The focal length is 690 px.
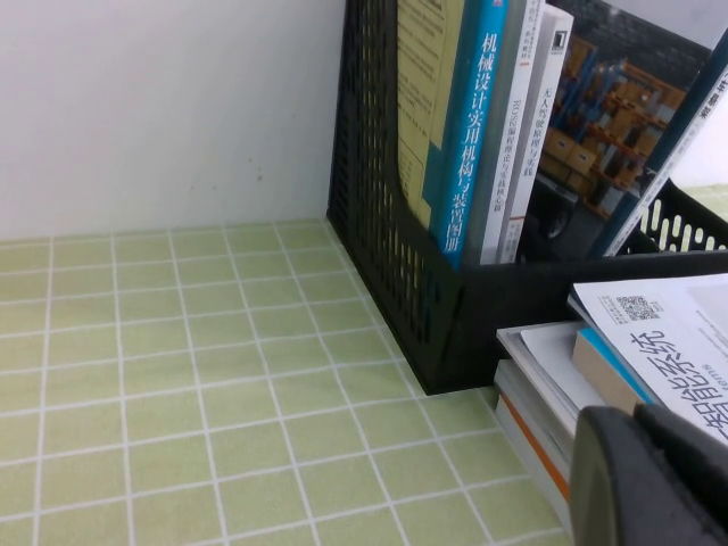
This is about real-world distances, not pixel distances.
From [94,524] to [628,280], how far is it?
0.372m

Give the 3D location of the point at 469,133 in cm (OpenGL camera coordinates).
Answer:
(6.4, 9.0, -42.3)

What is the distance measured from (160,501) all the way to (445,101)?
11.44 inches

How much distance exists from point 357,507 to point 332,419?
0.232 feet

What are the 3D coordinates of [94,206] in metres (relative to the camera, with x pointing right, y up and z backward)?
(-0.232, 0.064, -0.599)

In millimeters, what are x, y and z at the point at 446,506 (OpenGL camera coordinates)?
(49, -137, -419)

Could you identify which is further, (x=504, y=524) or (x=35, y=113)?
(x=35, y=113)

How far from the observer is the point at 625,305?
0.449 meters

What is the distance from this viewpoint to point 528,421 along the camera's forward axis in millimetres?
450

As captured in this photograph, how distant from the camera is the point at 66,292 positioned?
539 mm

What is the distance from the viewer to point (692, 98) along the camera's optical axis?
1.438 feet

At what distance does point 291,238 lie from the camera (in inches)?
25.34

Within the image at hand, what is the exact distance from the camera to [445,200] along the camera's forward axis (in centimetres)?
45.2

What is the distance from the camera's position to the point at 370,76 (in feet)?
1.750

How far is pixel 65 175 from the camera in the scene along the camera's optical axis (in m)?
0.573

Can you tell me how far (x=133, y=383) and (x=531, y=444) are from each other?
0.267m

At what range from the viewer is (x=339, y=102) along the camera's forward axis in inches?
23.94

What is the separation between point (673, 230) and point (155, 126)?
1.449 ft

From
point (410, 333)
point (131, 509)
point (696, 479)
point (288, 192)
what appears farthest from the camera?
point (288, 192)

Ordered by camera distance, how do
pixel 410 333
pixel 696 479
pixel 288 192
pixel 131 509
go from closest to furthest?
pixel 696 479
pixel 131 509
pixel 410 333
pixel 288 192

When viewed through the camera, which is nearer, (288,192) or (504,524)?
(504,524)

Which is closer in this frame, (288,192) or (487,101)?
(487,101)

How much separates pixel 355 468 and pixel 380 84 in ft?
0.911
